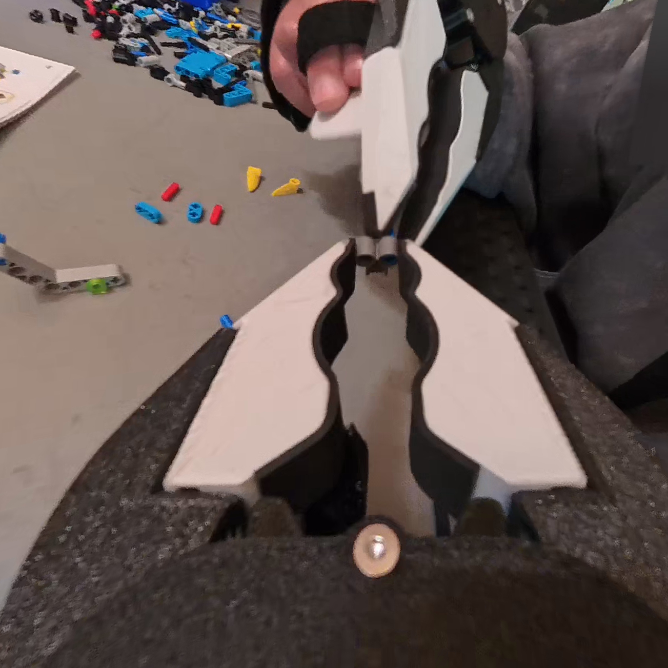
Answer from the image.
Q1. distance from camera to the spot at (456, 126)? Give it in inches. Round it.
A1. 6 inches

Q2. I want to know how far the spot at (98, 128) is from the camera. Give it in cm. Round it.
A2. 28 centimetres

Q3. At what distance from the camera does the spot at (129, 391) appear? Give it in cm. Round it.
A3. 19 centimetres

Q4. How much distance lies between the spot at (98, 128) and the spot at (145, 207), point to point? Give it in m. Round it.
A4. 0.09 metres

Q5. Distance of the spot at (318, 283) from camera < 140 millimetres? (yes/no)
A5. yes

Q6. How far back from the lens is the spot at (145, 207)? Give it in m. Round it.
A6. 0.24 metres

